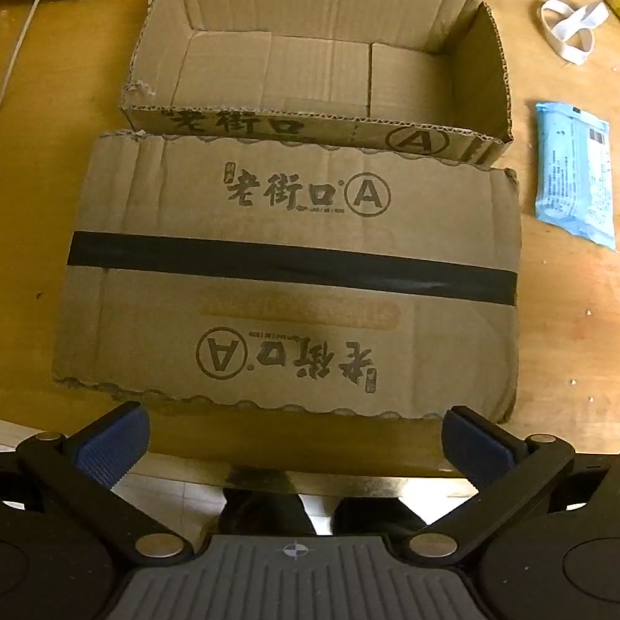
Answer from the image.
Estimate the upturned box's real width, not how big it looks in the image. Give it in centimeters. roughly 13.0 cm
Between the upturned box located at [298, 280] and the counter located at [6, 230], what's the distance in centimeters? roughly 24.2 cm
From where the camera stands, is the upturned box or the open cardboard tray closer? the upturned box
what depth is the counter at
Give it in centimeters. roughly 30.2 cm
